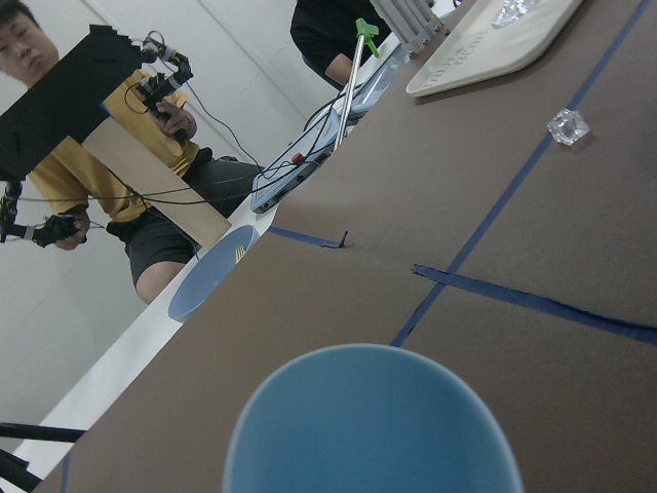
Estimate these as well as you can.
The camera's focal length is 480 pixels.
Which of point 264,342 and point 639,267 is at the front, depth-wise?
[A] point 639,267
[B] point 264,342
A
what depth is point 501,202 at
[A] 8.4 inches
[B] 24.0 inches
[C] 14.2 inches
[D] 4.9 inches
C
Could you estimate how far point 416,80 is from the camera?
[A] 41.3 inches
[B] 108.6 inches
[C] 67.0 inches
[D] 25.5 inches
D
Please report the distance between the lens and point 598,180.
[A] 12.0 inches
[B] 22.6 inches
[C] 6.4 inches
A
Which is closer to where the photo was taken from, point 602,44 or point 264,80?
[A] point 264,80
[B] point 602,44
B
